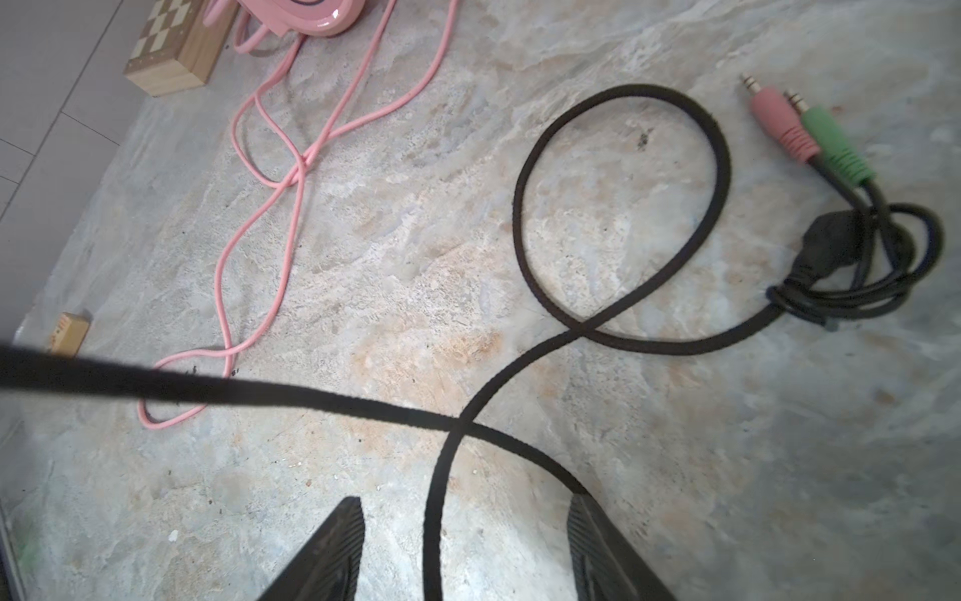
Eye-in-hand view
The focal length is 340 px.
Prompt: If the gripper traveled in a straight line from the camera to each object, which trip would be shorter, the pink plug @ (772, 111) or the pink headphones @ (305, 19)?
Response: the pink plug

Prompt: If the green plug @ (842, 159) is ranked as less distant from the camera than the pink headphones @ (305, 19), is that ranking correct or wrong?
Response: correct

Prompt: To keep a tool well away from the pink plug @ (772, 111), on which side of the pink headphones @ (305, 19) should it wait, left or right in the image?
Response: left

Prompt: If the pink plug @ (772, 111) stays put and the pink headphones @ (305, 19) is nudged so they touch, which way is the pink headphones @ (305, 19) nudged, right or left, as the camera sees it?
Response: right

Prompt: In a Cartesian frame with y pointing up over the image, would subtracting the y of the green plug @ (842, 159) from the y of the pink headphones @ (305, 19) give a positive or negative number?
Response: positive

